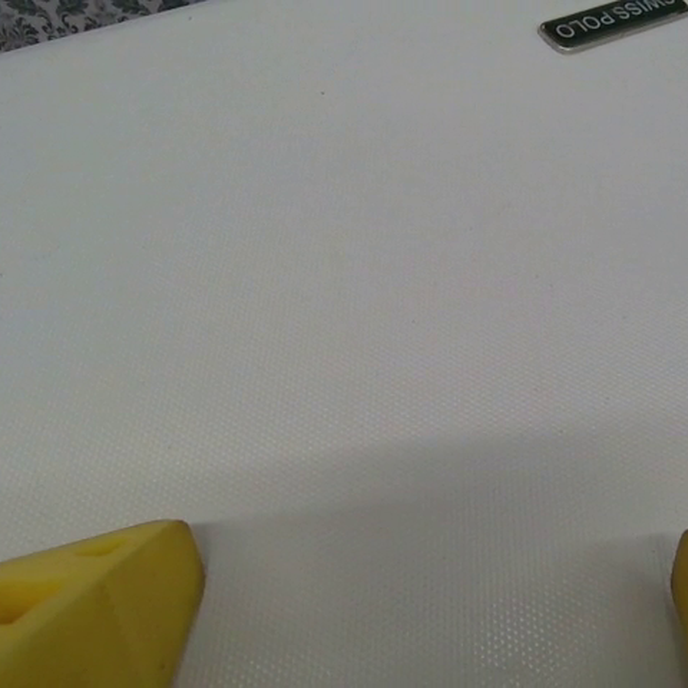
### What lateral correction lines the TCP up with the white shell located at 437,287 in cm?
right 0.1 centimetres

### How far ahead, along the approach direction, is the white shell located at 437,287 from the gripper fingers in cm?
around 5.2 centimetres

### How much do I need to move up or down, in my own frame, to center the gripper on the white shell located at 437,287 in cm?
up 2.8 centimetres

